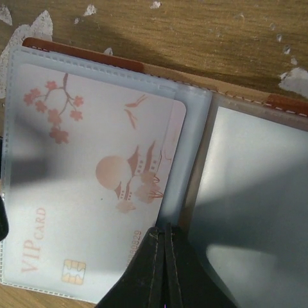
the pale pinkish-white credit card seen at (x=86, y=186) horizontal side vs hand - left
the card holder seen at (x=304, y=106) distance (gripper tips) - 2.6 in
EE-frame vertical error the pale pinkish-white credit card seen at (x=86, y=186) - 0.9 in up
